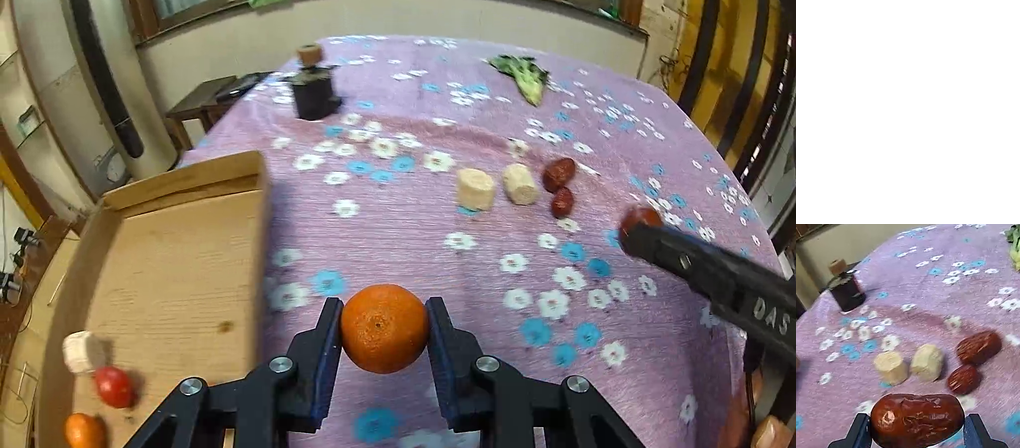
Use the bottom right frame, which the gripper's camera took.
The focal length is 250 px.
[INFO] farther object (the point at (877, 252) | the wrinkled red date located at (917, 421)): the point at (877, 252)
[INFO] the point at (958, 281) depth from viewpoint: 14 in
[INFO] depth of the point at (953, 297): 13 in
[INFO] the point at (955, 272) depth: 16 in
